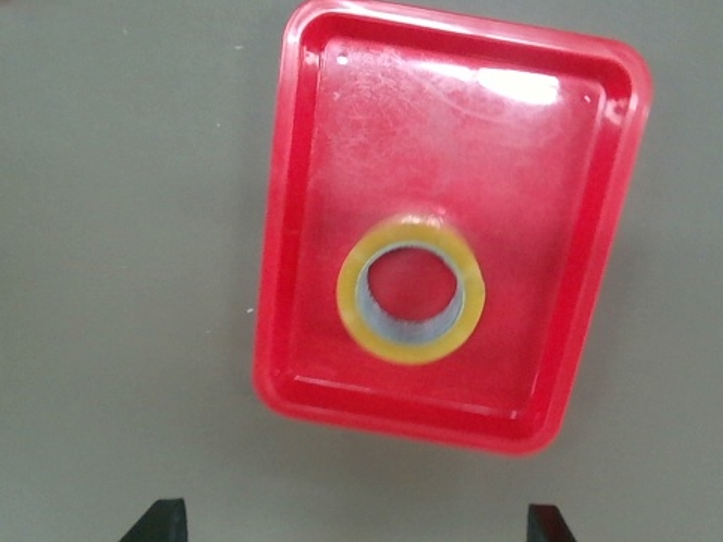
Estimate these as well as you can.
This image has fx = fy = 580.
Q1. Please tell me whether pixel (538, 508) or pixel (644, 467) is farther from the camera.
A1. Of pixel (538, 508) and pixel (644, 467), the more distant from the viewpoint is pixel (644, 467).

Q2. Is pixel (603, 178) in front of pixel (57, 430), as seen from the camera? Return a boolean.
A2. True

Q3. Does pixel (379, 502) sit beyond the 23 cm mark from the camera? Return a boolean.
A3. True

